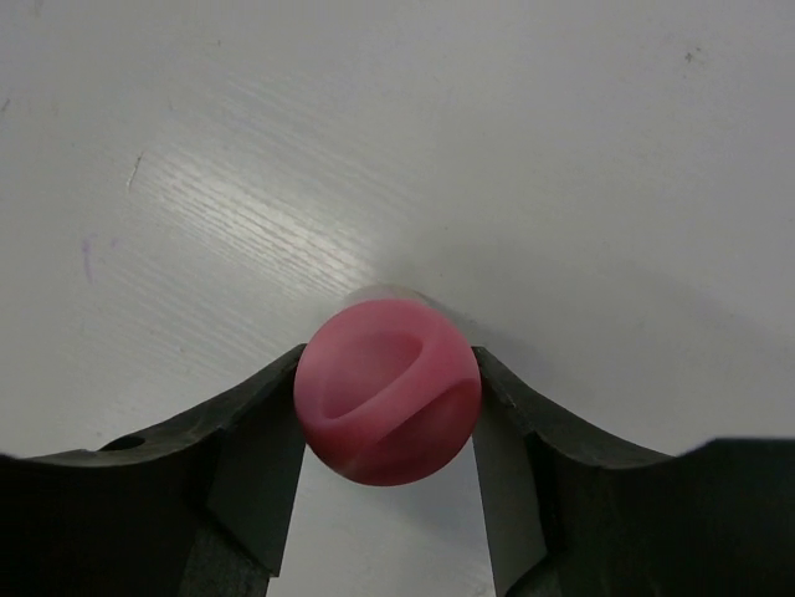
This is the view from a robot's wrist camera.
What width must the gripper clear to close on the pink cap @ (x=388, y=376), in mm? About 42 millimeters, judging by the image.
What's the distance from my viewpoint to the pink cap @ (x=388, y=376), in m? Close to 0.104 meters.
